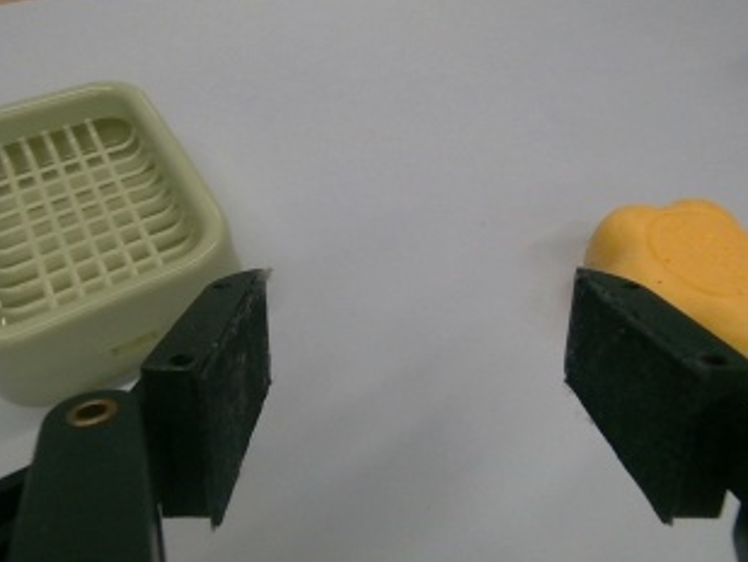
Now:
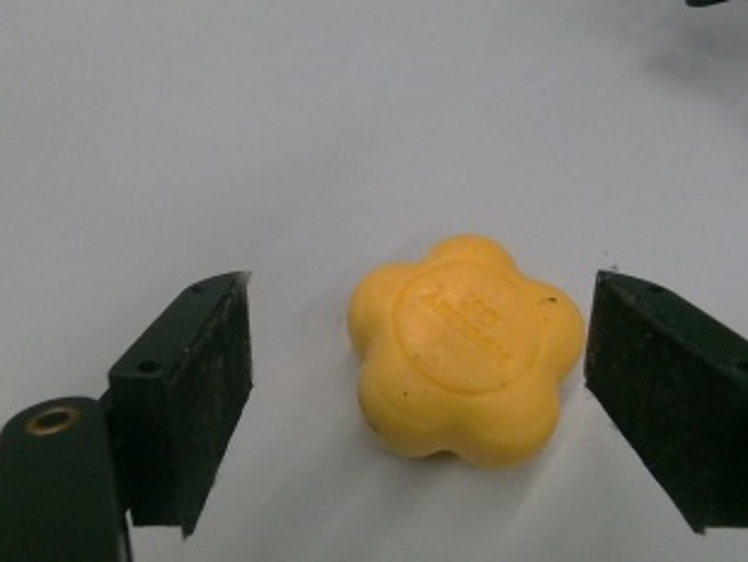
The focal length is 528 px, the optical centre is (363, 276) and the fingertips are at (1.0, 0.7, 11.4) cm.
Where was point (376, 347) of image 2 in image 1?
[630, 252]
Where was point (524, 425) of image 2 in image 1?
out of view
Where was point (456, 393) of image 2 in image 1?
[702, 292]
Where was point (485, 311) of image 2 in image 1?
[721, 246]
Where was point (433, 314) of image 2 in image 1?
[678, 241]
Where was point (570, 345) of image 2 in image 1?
out of view
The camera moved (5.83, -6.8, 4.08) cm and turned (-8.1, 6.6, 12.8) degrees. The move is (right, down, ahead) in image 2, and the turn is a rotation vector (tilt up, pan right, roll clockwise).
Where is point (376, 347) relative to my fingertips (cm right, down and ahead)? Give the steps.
Same point in image 1: (630, 252)
Lens distortion: small
Without the rotation = (630, 252) rotated by (8.1, -6.6, -12.8) degrees = (544, 129)
Parallax in y = 129 − 347 = -218 px
Pixels from centre = 129 − 276 = -147 px
Depth = (focal length × move down − pixels from centre × move ahead) / parallax = (528 × (-6.8) − (-147) × 4.08) / (-218) = (-3590.4 − (-599.76)) / (-218) = -2990.64 / (-218) = 13.7 cm
Right of the camera = (x − centre x) × depth / focal length = (376 − 363) × 13.7 / 528 = 0.3 cm
Down from the camera = (y − centre y) × depth / focal length = (347 − 276) × 13.7 / 528 = 1.8 cm
Offset = (right, down, depth) − fingertips = (0.3, 1.8, 13.7) − (1.0, 0.7, 11.4) = (-0.7, 1.1, 2.3) cm
If I closed now, would that point be between the fingertips? no
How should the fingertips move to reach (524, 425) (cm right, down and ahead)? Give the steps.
Same point in image 1: out of view, so can't triangulate
Depth ≈ 12.7 cm
Right of the camera = (x − centre x) × depth / focal length = (524 − 363) × 12.7 / 528 = 3.9 cm
Down from the camera = (y − centre y) × depth / focal length = (425 − 276) × 12.7 / 528 = 3.6 cm
Offset = (right, down, depth) − fingertips = (3.9, 3.6, 12.7) − (1.0, 0.7, 11.4) = (2.9, 2.9, 1.3) cm
If I closed now, would that point be between the fingertips? no
